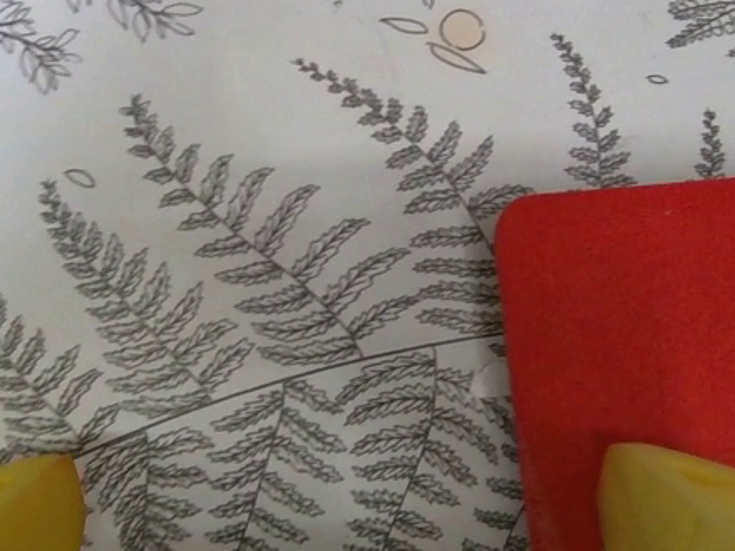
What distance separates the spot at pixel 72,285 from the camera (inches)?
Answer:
4.0 in.
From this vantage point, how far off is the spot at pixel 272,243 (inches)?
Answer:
4.1 in.
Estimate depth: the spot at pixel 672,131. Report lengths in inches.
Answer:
4.3 in.
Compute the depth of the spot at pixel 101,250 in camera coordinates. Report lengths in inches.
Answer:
4.1 in.
